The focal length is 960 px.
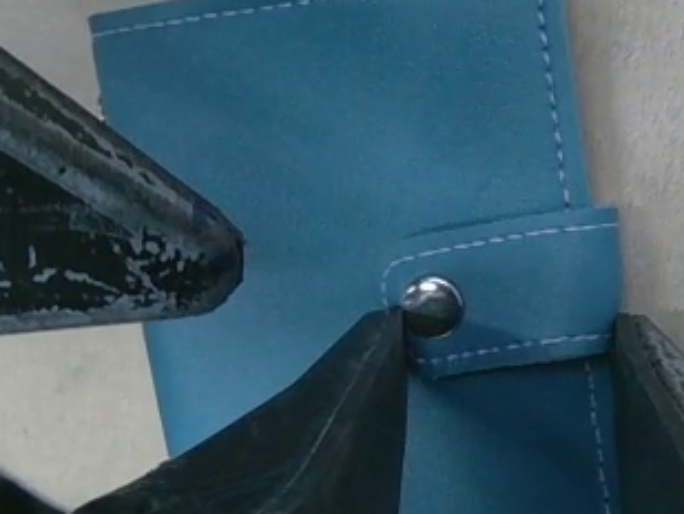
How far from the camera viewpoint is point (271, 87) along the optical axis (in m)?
0.153

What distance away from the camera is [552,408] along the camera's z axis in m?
0.144

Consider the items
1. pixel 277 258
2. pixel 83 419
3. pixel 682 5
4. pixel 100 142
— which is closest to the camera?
pixel 100 142

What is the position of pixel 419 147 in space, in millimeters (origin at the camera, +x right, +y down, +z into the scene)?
(12, -17, 146)

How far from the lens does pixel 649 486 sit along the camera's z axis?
0.107 metres

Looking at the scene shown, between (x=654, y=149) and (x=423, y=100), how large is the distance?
0.119ft

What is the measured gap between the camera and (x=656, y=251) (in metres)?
0.145

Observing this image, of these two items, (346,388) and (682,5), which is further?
(682,5)

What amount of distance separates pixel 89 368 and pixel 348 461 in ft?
0.420

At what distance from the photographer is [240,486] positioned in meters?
0.084

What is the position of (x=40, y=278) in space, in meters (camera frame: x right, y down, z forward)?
(-0.031, 0.002, 0.111)

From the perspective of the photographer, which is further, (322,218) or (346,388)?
(322,218)

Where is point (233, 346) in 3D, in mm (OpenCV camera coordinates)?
(-17, 14, 164)

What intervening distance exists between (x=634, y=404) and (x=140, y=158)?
0.221 ft

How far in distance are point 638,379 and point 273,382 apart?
0.219 feet

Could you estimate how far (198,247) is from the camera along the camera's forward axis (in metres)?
0.112

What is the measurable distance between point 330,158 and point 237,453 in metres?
0.068

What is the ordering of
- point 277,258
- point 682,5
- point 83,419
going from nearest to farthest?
point 682,5 → point 277,258 → point 83,419

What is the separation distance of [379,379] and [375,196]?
0.041 metres

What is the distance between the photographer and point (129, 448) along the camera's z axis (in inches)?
8.29

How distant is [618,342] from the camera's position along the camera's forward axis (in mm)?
132

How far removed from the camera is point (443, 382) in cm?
14.9

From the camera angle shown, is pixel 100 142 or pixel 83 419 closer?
pixel 100 142
